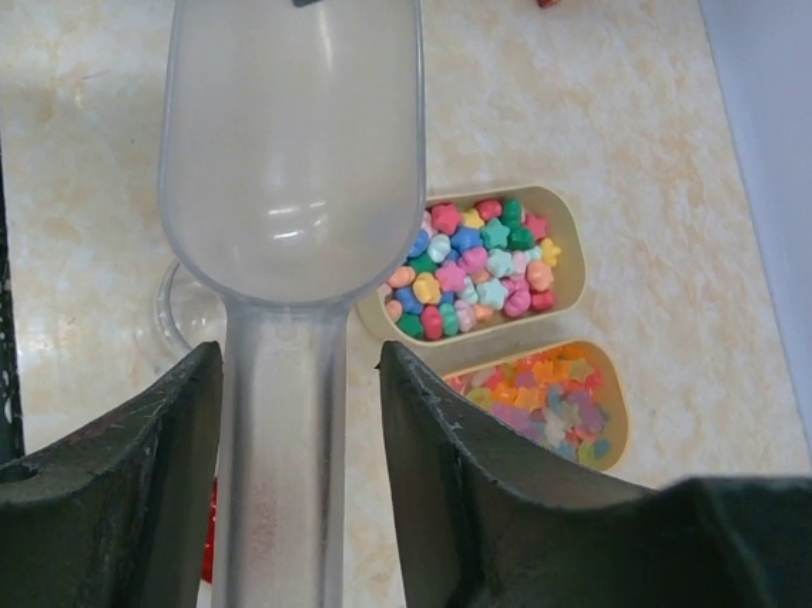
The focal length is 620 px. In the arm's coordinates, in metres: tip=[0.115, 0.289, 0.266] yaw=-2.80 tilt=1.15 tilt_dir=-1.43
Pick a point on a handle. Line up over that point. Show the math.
Handle: at (278, 564)
Where the gripper would land: (301, 355)
Offset right in the image ≈ -0.004 m
Offset up in the image ≈ -0.047 m
Image right, in the arm's axes = (cos(yaw), sin(yaw)) = (cos(-2.80), sin(-2.80)) = (-0.942, -0.335)
Image up, in the arm's axes = (-sin(yaw), cos(yaw)) = (0.335, -0.942)
Move = offset right * image right + offset up * image up = -0.004 * (-0.942, -0.335) + (-0.047) * (0.335, -0.942) = (-0.012, 0.046) m
New position = tip + move = (0.115, 0.289) + (-0.012, 0.046) = (0.103, 0.335) m
Distance to move = sqrt((-0.012)^2 + 0.046^2) = 0.048 m
Already lined up (within 0.02 m)? 0.048 >= 0.02, so no
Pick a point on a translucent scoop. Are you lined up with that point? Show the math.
Translucent scoop: at (289, 165)
Where the gripper would land: (301, 355)
Offset right in the image ≈ -0.006 m
Offset up in the image ≈ 0.046 m
Image right, in the arm's axes = (cos(yaw), sin(yaw)) = (cos(-2.80), sin(-2.80)) = (-0.942, -0.335)
Image up, in the arm's axes = (-sin(yaw), cos(yaw)) = (0.335, -0.942)
Move = offset right * image right + offset up * image up = -0.006 * (-0.942, -0.335) + 0.046 * (0.335, -0.942) = (0.021, -0.041) m
New position = tip + move = (0.115, 0.289) + (0.021, -0.041) = (0.136, 0.248) m
Distance to move = sqrt(0.021^2 + (-0.041)^2) = 0.046 m
Lined up (within 0.02 m)? 0.046 >= 0.02, so no
